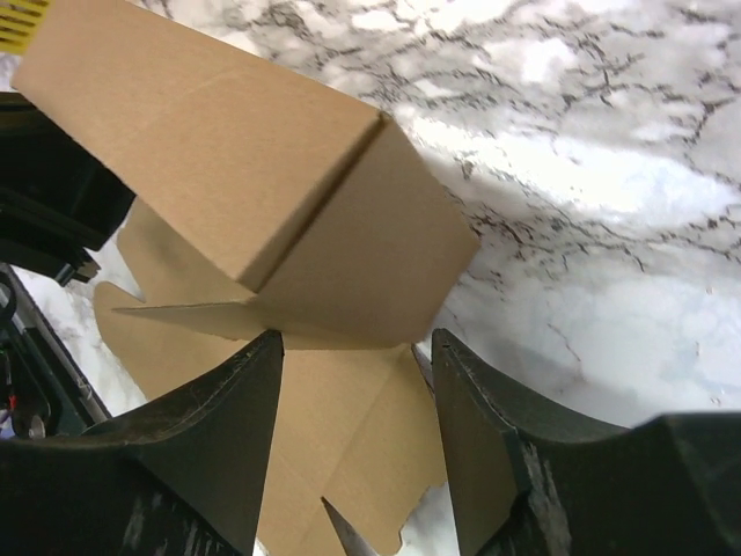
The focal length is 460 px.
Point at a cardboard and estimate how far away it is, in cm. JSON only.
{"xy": [299, 190], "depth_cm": 9.8}
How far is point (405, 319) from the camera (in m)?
0.17
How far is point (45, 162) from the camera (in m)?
0.20
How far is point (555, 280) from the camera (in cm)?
16.2
